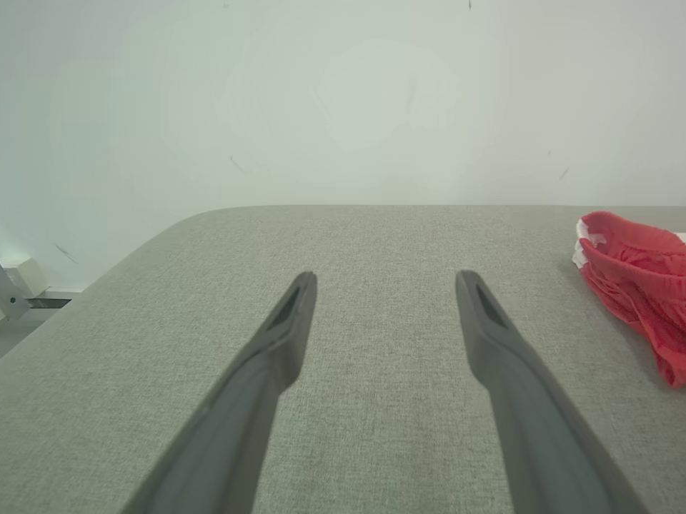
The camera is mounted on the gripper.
<question>Depth-wise, which is further back, the spot at pixel (26,120) or the spot at pixel (669,260)?</question>
<answer>The spot at pixel (26,120) lies farther out.</answer>
<question>Does the camera see the spot at pixel (538,91) at a greater distance than the spot at pixel (646,290)? Yes or no?</question>
<answer>yes</answer>
<question>Range to the spot at pixel (415,384)?</question>
<answer>Roughly 219 mm.</answer>
<question>What is the distance between the camera and the spot at pixel (471,417)?</question>
<answer>Its depth is about 195 mm.</answer>
<question>How far is the spot at pixel (651,404) from where the picture was taken?</question>
<answer>182 mm or so.</answer>
